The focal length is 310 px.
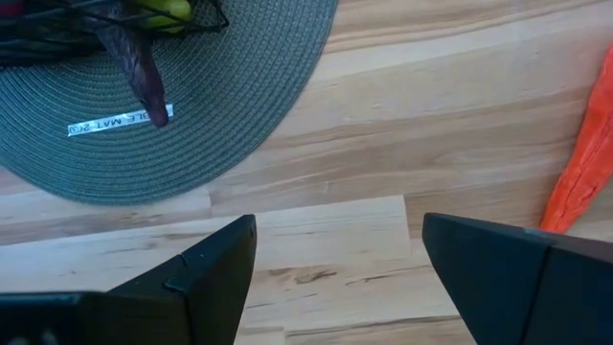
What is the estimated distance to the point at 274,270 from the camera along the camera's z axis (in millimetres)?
235

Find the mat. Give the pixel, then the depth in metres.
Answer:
(220, 105), 0.236 metres

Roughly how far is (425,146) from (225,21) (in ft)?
0.568

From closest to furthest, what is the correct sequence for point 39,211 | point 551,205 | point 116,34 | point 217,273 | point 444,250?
point 217,273
point 444,250
point 116,34
point 551,205
point 39,211

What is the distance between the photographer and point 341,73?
0.734ft

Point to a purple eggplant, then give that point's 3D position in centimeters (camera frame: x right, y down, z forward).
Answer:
(139, 62), at (-10.5, -6.7, 18.6)

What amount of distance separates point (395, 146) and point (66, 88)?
0.881 ft

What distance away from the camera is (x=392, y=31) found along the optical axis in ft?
0.715

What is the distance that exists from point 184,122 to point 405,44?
0.572 ft

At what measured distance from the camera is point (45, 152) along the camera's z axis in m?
0.259

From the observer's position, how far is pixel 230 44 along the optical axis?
0.233 meters

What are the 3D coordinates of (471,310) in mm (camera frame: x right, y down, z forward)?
(42, 36, 81)

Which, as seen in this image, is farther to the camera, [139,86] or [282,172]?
[282,172]

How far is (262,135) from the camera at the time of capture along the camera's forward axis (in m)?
0.233

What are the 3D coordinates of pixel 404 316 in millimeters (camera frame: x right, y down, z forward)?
(67, 104, 224)

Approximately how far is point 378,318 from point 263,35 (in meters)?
0.225

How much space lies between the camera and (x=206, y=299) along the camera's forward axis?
65 mm

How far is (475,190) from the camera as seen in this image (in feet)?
0.704

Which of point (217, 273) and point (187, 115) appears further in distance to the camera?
point (187, 115)
